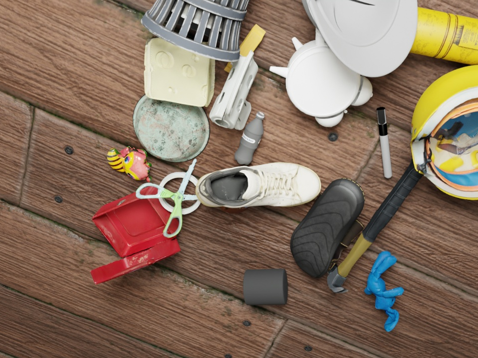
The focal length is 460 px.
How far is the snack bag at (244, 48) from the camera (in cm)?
81.4
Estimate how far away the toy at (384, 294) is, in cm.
97.8
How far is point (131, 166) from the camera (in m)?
0.918
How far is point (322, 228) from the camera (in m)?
0.895
